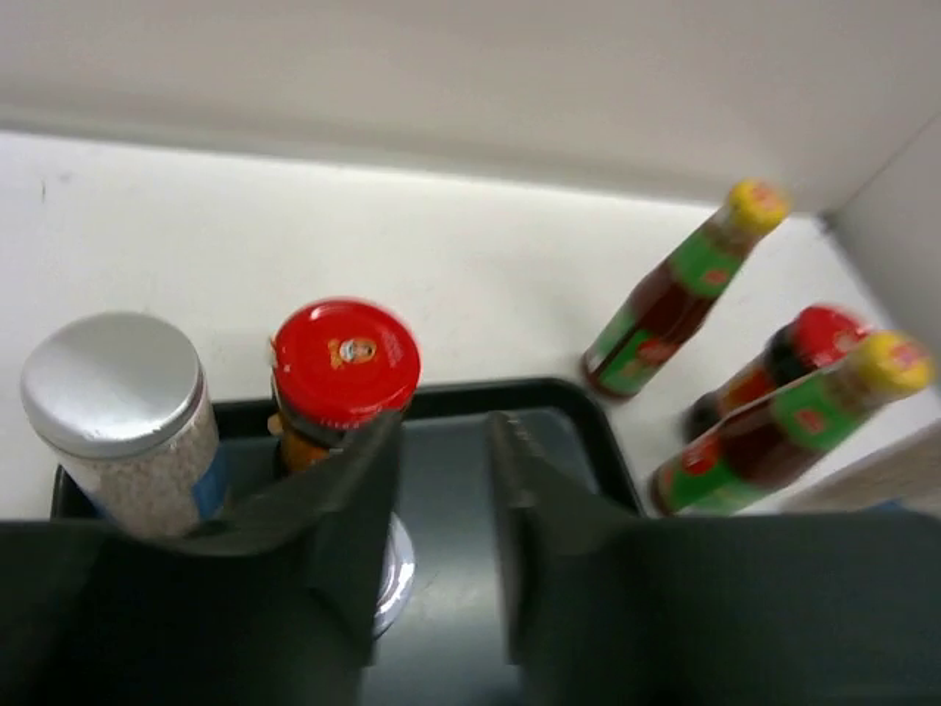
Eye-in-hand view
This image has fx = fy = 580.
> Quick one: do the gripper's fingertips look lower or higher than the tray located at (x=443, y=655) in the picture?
higher
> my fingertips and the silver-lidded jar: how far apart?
0.131m
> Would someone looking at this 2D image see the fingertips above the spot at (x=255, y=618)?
yes
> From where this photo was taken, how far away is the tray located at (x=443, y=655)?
0.321m
